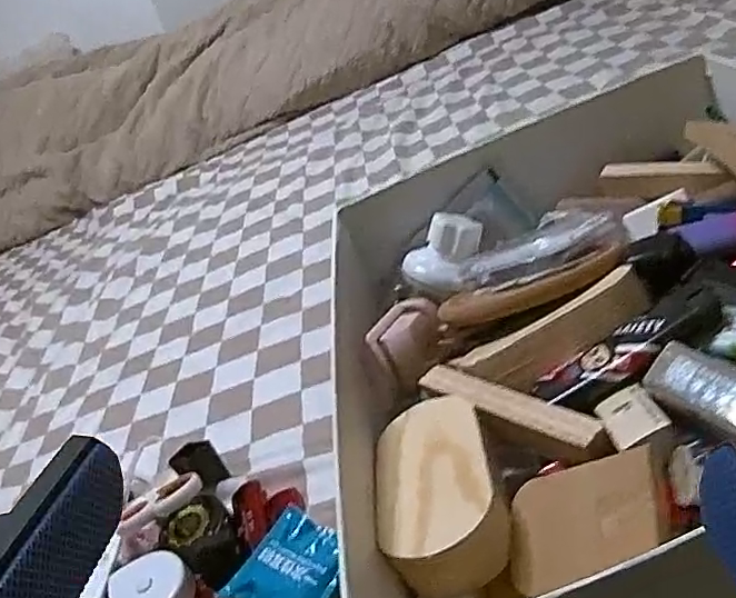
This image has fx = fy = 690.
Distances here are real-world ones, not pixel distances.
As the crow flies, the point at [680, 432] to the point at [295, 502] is 8.9 in.
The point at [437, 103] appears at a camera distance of 33.6 in.
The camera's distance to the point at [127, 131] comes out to 44.6 in.
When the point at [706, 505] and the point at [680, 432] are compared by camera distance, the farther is the point at [680, 432].
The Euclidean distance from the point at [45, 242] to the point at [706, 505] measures 47.1 in.
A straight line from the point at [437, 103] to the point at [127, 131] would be 23.1 in long.
